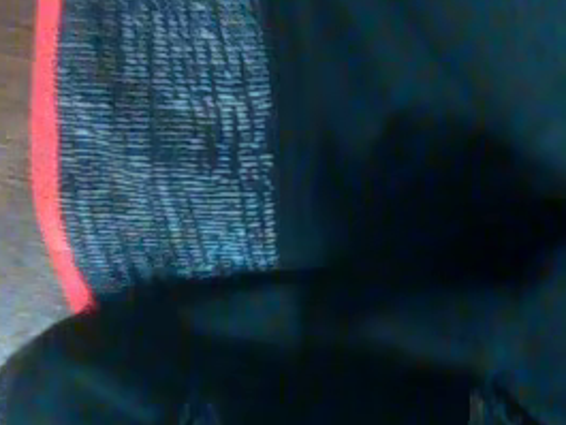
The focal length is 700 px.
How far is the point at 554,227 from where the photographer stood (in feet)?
0.40

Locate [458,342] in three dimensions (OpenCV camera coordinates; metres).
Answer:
(0.032, 0.023, 0.124)

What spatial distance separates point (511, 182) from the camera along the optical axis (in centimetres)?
12.2

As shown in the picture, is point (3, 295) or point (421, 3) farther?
point (3, 295)

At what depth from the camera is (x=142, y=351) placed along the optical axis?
124 millimetres

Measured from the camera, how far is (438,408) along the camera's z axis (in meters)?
0.12

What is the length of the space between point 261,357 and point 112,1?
0.213 ft

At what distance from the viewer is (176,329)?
12.6 centimetres

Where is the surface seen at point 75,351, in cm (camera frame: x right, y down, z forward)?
(-3.5, 2.4, 12.5)

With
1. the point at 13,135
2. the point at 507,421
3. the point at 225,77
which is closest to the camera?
the point at 507,421

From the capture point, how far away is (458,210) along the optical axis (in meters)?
0.12

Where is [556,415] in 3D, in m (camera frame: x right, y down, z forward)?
(0.049, 0.037, 0.123)

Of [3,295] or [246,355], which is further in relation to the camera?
[3,295]

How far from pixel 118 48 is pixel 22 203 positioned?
2.05 inches

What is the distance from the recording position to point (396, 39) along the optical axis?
12.0 cm

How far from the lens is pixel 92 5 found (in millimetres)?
111

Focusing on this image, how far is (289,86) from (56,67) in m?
0.04

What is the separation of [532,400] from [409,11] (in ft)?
0.24

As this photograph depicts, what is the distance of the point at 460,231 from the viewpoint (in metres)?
0.12

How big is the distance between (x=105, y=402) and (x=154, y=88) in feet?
0.17

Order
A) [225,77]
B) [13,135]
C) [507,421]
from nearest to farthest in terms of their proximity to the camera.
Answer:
[507,421]
[225,77]
[13,135]
